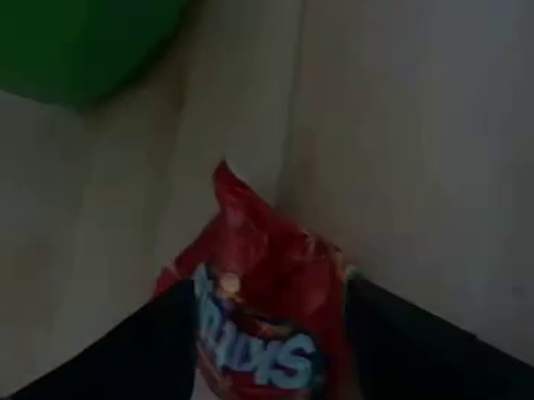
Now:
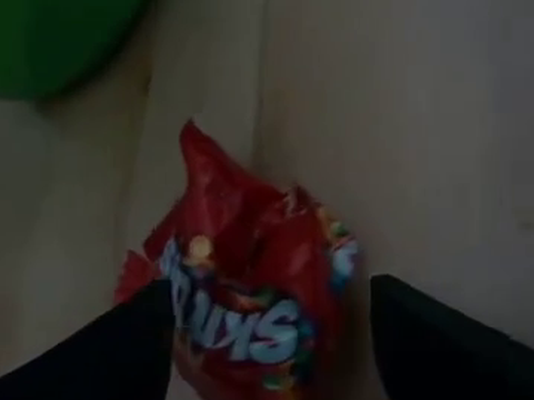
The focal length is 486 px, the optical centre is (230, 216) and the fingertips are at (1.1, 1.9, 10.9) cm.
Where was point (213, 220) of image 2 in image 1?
[242, 259]
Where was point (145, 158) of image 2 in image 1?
[177, 175]
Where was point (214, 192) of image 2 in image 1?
[244, 234]
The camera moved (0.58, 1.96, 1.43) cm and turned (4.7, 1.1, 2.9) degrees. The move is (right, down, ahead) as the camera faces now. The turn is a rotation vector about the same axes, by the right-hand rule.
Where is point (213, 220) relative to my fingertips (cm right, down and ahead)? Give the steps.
Match in image 1: (242, 259)
Lens distortion: small
Without the rotation = (242, 259) rotated by (-4.7, -1.1, -2.9) degrees = (236, 299)
Disparity in y = 299 - 220 = 79 px
Pixels from centre = 299 - 216 = 83 px
Depth = (focal length × move down - pixels from centre × move ahead) / disparity = (486 × 1.96 - 83 × 1.43) / 79 = (952.56 - 118.69) / 79 = 833.87 / 79 = 10.6 cm
Right of the camera = (x - centre x) × depth / focal length = (213 - 230) × 10.6 / 486 = -0.4 cm
Down from the camera = (y - centre y) × depth / focal length = (220 - 216) × 10.6 / 486 = 0.1 cm
From the fingertips = (right, down, depth) - fingertips = (-0.4, 0.1, 10.6) - (1.1, 1.9, 10.9) = (-1.5, -1.8, -0.3) cm
Is that point where the fingertips would close? maybe
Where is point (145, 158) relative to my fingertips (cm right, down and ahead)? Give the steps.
Match in image 1: (177, 175)
Lens distortion: small
Without the rotation = (177, 175) rotated by (-4.7, -1.1, -2.9) degrees = (167, 218)
Disparity in y = 218 - 158 = 60 px
Pixels from centre = 218 - 216 = 2 px
Depth = (focal length × move down - pixels from centre × move ahead) / disparity = (486 × 1.96 - 2 × 1.43) / 60 = (952.56 - 2.86) / 60 = 949.7 / 60 = 15.8 cm
Right of the camera = (x - centre x) × depth / focal length = (145 - 230) × 15.8 / 486 = -2.8 cm
Down from the camera = (y - centre y) × depth / focal length = (158 - 216) × 15.8 / 486 = -1.9 cm
From the fingertips = (right, down, depth) - fingertips = (-2.8, -1.9, 15.8) - (1.1, 1.9, 10.9) = (-3.9, -3.8, 4.9) cm
Is that point where the fingertips would close? no
